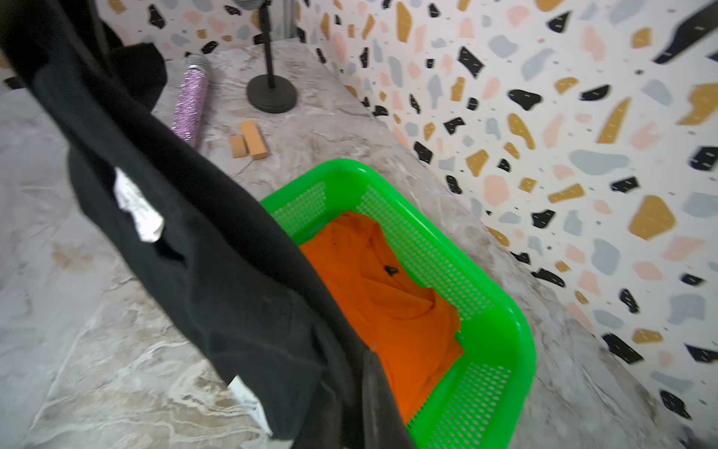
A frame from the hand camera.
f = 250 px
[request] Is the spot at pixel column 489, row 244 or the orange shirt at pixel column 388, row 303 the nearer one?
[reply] The orange shirt at pixel column 388, row 303 sits closer.
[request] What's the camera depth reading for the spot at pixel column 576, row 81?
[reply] Around 343mm.
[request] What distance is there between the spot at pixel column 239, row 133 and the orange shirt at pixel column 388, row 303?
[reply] Looks like 419mm.
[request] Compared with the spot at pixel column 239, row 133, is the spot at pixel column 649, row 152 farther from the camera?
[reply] no
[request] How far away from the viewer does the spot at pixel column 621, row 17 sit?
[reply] Its depth is about 292mm.
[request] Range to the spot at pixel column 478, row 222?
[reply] Close to 527mm.
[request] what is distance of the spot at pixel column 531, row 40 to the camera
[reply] The spot at pixel column 531, row 40 sits about 361mm away.
